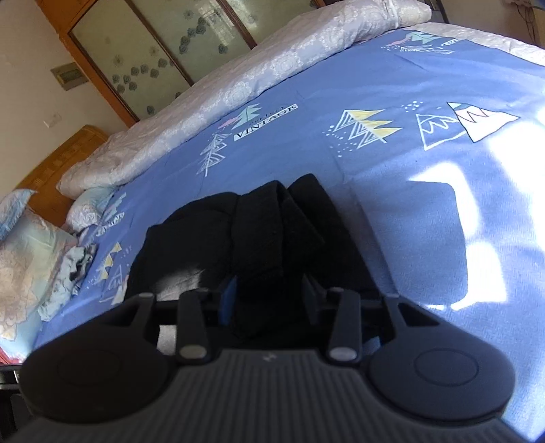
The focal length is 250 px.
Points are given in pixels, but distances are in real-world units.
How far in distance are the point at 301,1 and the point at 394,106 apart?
1.970 metres

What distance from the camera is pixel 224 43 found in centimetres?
172.8

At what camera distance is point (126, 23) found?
4.740ft

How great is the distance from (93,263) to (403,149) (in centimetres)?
74.7

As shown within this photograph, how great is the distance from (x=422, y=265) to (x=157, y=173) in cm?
77.7

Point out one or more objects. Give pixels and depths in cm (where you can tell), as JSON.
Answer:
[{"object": "pants", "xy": [258, 231]}, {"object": "wooden headboard", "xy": [64, 160], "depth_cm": 121.8}, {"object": "sheet", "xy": [476, 191], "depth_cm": 16.6}]

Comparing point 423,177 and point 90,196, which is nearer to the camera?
point 423,177

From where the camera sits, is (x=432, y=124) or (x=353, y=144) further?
(x=353, y=144)

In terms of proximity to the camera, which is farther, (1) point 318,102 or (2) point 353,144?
(1) point 318,102

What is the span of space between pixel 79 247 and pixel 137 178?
15.96 inches

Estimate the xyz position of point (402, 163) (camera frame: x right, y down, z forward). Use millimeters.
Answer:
(145, -61, 240)

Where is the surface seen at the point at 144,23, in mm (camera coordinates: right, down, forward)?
(-1036, -1671, 1486)

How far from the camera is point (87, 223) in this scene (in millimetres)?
871

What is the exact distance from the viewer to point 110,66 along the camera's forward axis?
1.691 m

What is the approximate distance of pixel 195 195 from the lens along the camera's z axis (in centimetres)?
47.2

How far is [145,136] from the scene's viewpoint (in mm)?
1197

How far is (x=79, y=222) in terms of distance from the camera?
2.890ft

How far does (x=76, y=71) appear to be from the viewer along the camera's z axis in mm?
1544
